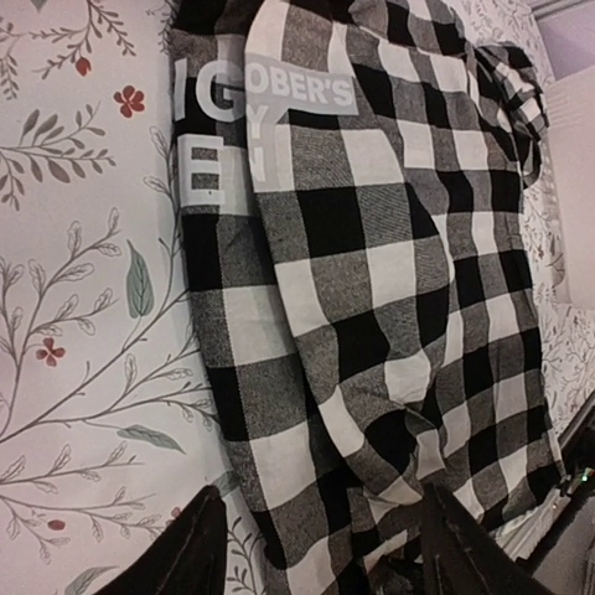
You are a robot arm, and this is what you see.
**Measured only along the gripper's pointing direction, how far away from the fingertips is the cloth at <367, 327>? I need it in m. A rough figure will do. Leave out the unit.**
0.14

**Tell me whether the cloth at <367, 327> is left or right of the end effector.**
right

